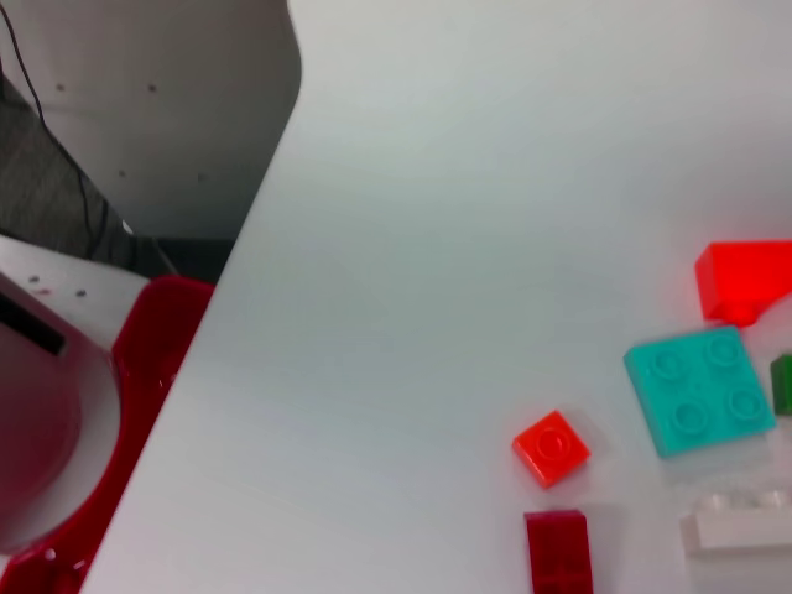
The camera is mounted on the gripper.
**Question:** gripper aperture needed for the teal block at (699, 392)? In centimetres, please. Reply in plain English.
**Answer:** The breadth of the teal block at (699, 392) is about 3.2 cm.

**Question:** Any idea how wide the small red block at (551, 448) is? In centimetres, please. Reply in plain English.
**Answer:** In reality, the small red block at (551, 448) is 1.5 cm wide.

